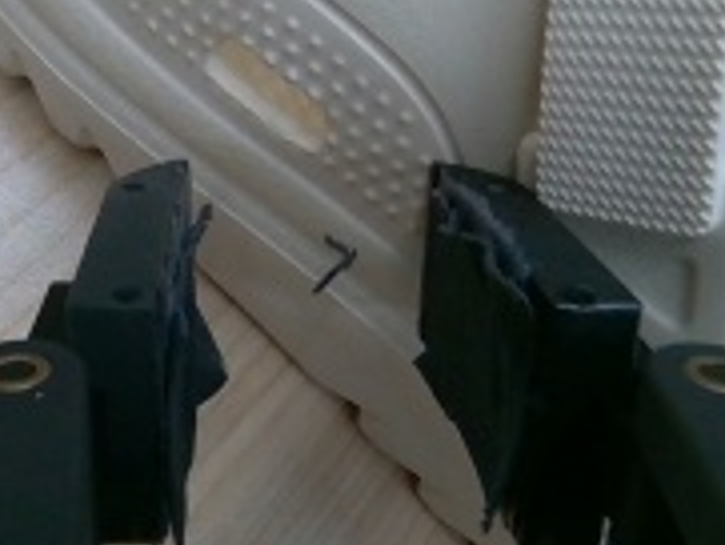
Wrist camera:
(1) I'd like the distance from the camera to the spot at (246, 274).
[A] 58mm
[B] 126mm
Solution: B
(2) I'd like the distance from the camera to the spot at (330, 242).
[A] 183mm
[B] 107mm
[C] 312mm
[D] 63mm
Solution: B
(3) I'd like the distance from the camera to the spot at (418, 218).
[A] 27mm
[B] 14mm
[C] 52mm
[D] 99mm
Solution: D
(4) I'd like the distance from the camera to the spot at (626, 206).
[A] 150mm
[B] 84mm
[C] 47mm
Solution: B
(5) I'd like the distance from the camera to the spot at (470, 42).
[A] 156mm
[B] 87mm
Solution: B
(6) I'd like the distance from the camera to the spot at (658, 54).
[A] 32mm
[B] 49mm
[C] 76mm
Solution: C
